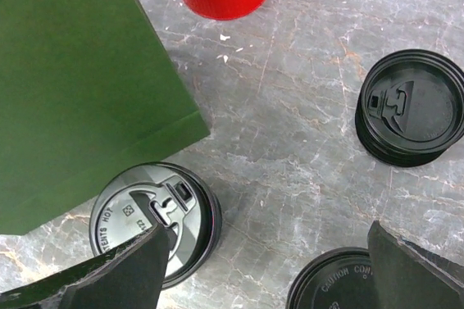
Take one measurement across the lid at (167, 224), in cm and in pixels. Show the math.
Real size ≈ 8.6 cm
Opposite edges: (101, 192), (213, 247)
Apparent size = √((213 - 101)² + (247 - 192)²) = 125 px
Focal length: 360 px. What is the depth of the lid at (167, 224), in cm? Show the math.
Distance = focal length × real size / apparent size = 360 × 8.6 / 125 = 24.8 cm
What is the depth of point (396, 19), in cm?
37.2
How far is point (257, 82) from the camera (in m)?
0.363
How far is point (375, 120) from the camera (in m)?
0.305
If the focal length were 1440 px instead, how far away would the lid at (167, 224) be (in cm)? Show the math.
Distance = focal length × real size / apparent size = 1440 × 8.6 / 125 = 99.1 cm
